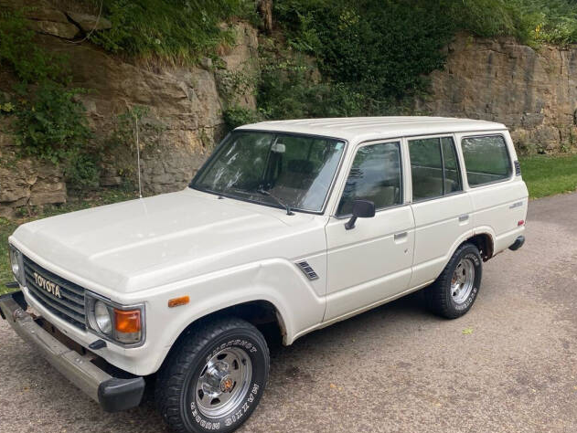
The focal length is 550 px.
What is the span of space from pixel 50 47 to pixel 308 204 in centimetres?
631

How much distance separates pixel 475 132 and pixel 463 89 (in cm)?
1177

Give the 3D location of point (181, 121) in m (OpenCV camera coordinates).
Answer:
(-1.90, -1.69, 9.84)

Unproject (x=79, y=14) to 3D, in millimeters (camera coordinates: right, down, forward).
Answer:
(-3187, -3084, 8449)

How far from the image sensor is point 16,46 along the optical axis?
797 centimetres

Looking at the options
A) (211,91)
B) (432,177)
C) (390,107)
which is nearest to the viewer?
(432,177)

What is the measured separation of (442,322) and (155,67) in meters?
6.62

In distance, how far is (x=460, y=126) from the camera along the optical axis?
17.1 ft

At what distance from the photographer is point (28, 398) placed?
380 centimetres

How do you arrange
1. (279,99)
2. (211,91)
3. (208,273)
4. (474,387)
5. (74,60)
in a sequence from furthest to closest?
(279,99)
(211,91)
(74,60)
(474,387)
(208,273)

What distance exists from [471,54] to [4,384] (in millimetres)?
15480

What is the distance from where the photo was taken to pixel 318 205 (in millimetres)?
3941

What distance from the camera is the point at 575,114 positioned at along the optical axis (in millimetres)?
18094

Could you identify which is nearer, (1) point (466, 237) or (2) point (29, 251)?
(2) point (29, 251)

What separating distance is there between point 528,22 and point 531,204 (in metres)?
8.57

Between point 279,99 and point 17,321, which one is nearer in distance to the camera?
point 17,321

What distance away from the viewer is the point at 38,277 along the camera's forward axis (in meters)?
3.57

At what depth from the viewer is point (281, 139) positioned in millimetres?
4497

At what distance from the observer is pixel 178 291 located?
303cm

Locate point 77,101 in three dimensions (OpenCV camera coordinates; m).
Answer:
(-3.33, -1.81, 8.74)

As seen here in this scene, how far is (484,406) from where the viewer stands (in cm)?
377

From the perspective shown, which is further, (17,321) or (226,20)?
(226,20)

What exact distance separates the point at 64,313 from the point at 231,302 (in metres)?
1.04
